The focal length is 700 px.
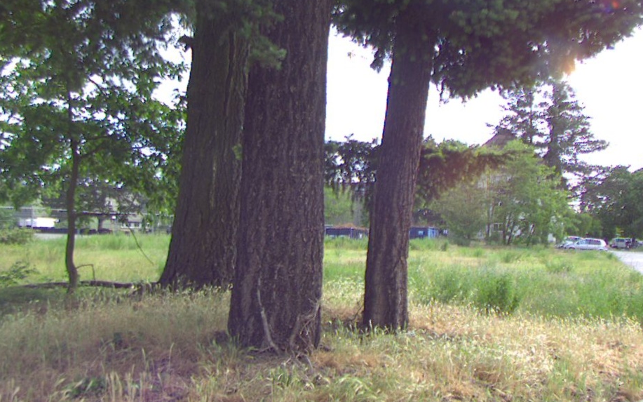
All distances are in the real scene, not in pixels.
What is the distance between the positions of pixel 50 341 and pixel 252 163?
219 centimetres

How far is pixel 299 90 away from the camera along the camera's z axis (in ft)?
17.9

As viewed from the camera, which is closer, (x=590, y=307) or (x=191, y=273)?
(x=191, y=273)

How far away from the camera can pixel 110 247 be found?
2924 cm

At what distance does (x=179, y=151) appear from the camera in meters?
9.26

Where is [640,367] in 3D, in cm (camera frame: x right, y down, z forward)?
(321, 163, 734)

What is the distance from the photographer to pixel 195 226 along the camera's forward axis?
27.8 feet

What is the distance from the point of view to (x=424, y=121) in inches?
292

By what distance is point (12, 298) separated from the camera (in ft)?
28.5

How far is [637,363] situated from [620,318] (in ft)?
8.41

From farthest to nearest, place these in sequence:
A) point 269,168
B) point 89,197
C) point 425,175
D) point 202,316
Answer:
point 89,197, point 425,175, point 202,316, point 269,168

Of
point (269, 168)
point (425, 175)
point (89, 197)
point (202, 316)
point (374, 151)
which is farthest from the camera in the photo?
point (89, 197)

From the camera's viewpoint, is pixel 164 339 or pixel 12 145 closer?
pixel 164 339

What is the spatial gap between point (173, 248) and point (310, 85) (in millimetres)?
3834

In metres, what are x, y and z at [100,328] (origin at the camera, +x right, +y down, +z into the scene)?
(-2.10, 1.16, 6.39)

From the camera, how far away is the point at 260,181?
5491 mm

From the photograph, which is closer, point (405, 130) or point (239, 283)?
point (239, 283)

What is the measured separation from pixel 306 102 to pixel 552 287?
10.8m

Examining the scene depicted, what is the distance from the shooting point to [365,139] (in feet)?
26.1

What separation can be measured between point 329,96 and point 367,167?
2.61 m

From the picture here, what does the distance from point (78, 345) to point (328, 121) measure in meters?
2.68

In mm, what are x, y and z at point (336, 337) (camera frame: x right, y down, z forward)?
(135, 1247, 6606)

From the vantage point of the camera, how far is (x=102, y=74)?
14.0ft
